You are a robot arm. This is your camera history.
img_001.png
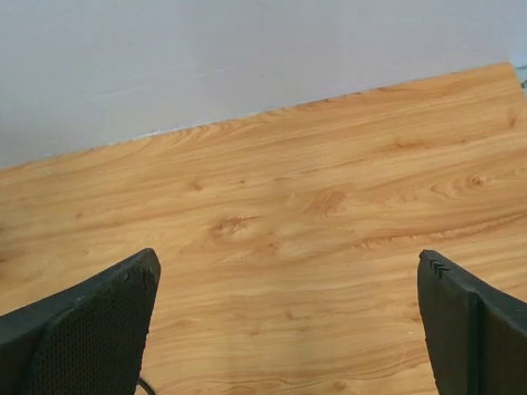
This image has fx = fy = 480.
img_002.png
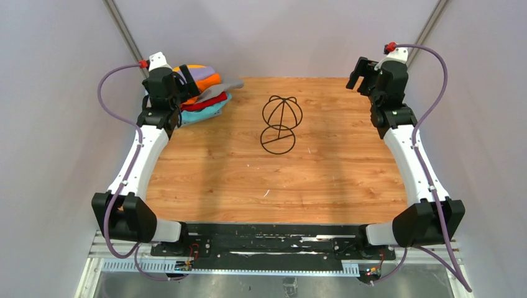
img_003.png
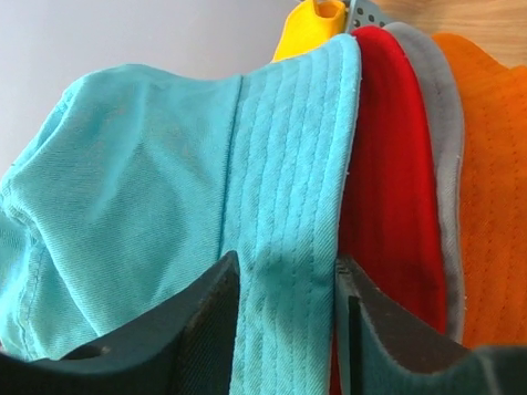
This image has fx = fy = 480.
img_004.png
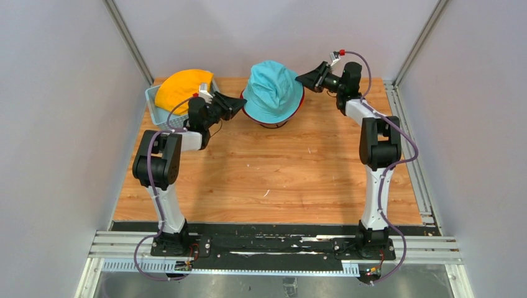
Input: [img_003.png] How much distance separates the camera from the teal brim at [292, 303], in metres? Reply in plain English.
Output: The distance between the lens and the teal brim at [292, 303] is 0.135 m.
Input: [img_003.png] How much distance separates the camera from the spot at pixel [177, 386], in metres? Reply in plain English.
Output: The distance from the camera to the spot at pixel [177, 386] comes out to 0.079 m.
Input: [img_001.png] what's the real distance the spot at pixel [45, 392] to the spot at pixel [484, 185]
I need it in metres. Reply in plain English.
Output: Taking depth into account, the spot at pixel [45, 392] and the spot at pixel [484, 185] are 0.485 m apart.
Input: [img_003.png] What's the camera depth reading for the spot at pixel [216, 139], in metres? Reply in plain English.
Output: The spot at pixel [216, 139] appears at a camera distance of 0.163 m.
